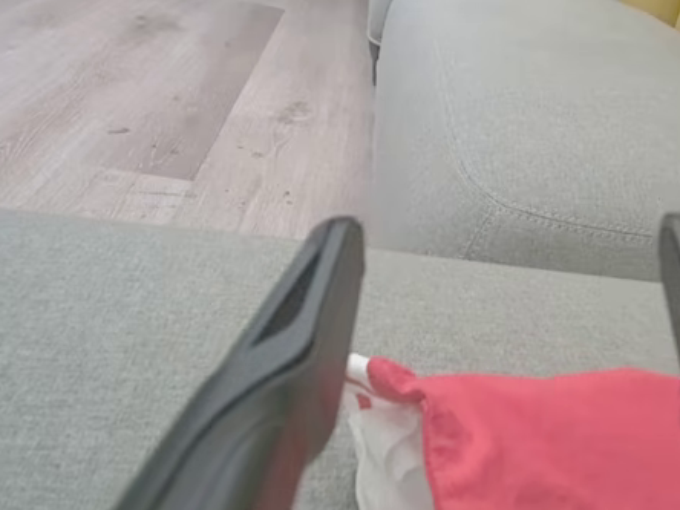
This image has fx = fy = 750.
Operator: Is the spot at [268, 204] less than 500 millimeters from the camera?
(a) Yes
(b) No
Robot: (b)
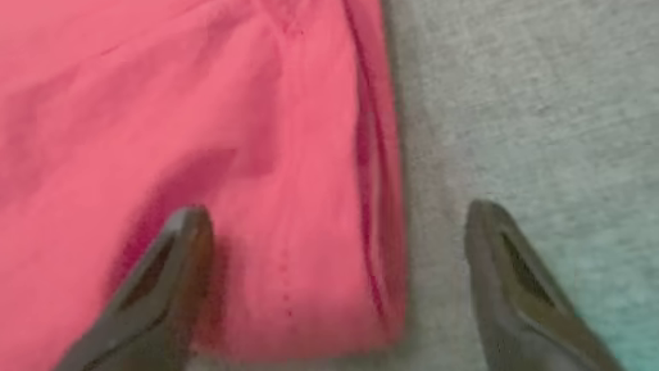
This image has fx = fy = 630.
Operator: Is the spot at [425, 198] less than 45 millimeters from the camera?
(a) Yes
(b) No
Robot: (b)
